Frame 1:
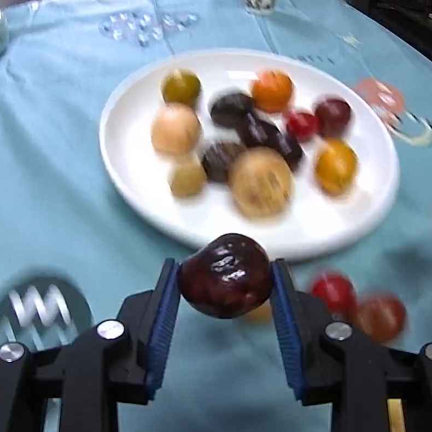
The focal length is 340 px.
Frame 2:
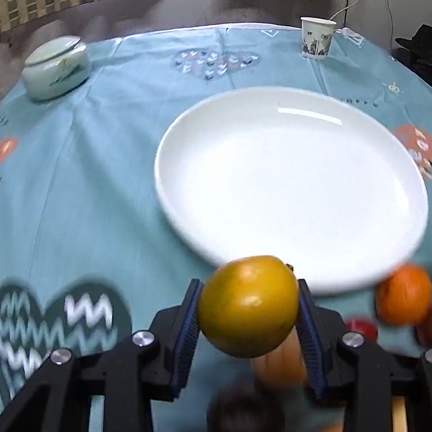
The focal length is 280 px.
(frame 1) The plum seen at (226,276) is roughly 0.030 metres across.
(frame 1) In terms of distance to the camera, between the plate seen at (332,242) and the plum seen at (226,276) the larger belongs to the plate.
